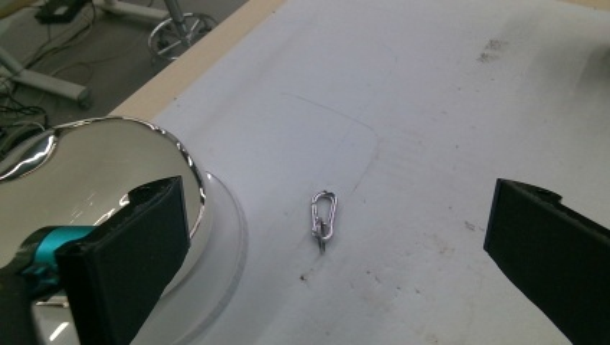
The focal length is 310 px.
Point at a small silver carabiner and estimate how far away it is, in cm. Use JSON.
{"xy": [322, 232], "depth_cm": 26.6}
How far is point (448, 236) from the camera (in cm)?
25.9
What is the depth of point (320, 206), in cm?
28.2
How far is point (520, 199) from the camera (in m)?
0.080
